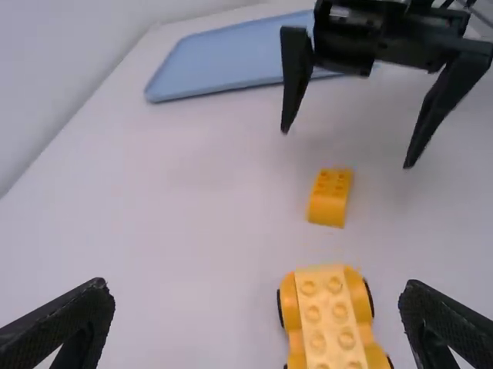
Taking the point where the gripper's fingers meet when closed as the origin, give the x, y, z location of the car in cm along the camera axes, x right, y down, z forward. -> (4.4, 4.3, 8.1)
